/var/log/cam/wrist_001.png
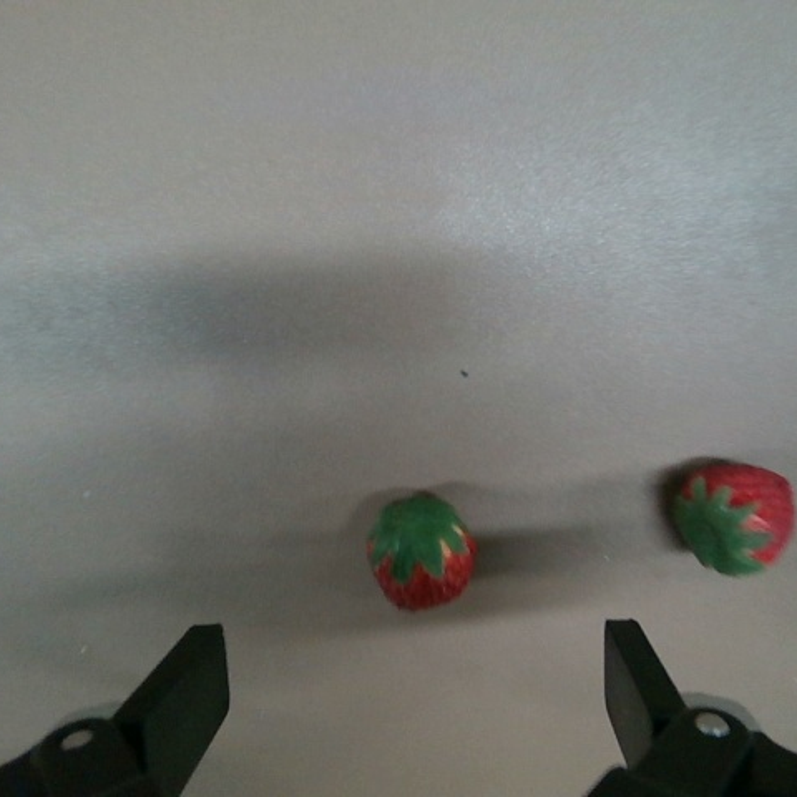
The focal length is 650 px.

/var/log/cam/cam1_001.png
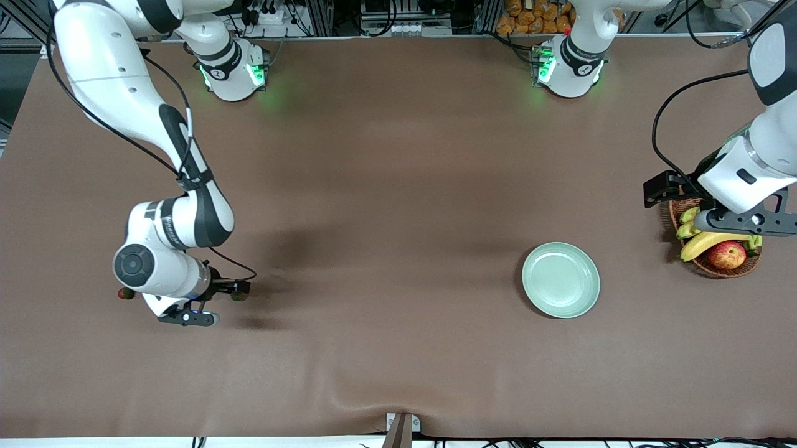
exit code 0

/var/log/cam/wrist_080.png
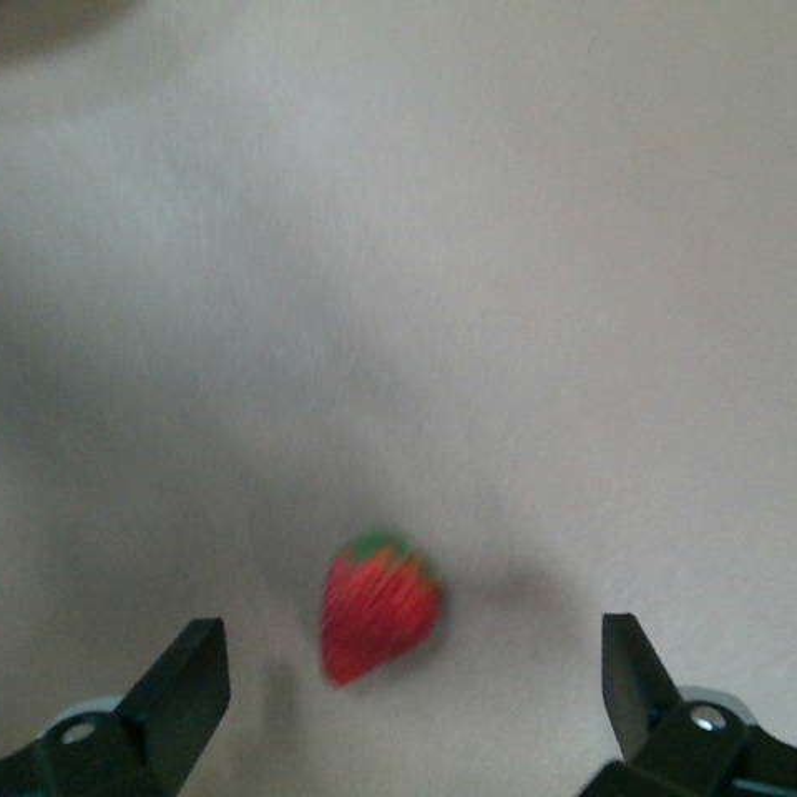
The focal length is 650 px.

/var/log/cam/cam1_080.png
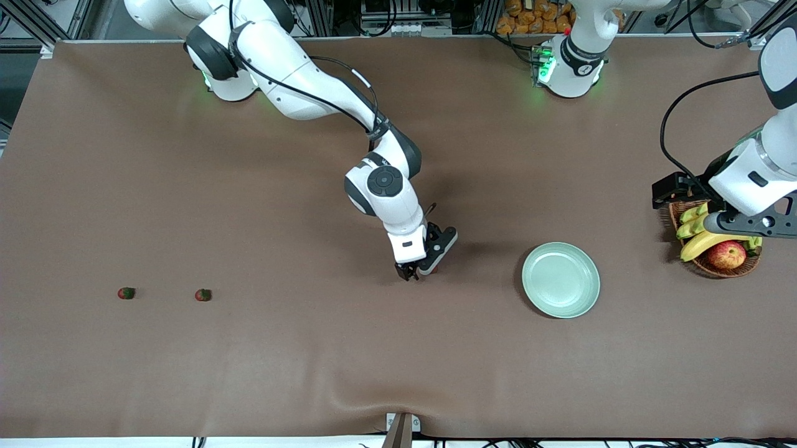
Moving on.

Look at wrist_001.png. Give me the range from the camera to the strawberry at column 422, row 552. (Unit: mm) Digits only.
175

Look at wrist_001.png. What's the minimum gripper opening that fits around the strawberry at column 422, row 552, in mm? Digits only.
28

